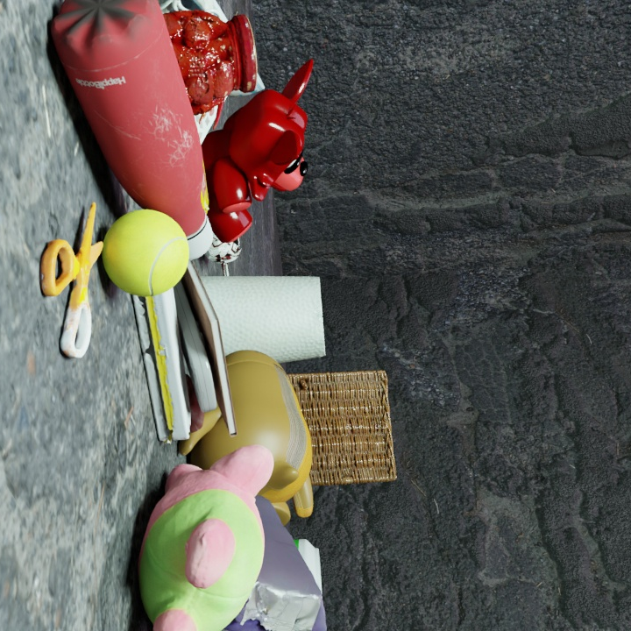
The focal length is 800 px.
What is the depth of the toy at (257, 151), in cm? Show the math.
Opposite edges: (312, 60), (221, 241)
Real span across the line of sight ≈ 24.3 cm
Apparent span = √((312 - 221)² + (241 - 60)²) = 203 px
Distance from the camera = focal length · real span / apparent span = 800 · 24.3 / 203 = 95.8 cm
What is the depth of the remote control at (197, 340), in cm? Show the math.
Opposite edges: (178, 284), (208, 411)
Real span across the line of sight ≈ 13.1 cm
Apparent span = √((208 - 178)² + (411 - 284)²) = 130 px
Distance from the camera = focal length · real span / apparent span = 800 · 13.1 / 130 = 80.6 cm
